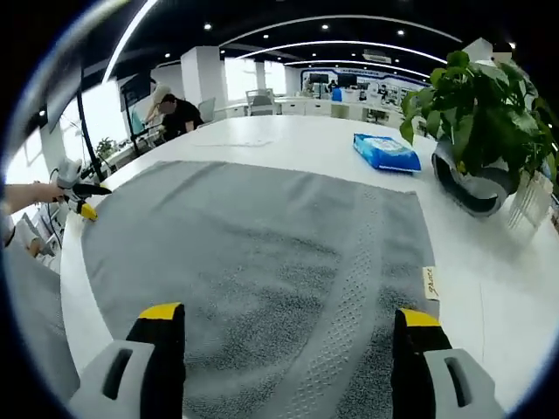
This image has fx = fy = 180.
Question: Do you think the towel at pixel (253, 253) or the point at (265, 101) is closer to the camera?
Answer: The towel at pixel (253, 253)

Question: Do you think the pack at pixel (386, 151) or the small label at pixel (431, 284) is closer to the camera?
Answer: The small label

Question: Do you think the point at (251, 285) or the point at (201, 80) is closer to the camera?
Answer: The point at (251, 285)

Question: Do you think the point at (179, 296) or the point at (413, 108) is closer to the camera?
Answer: The point at (179, 296)

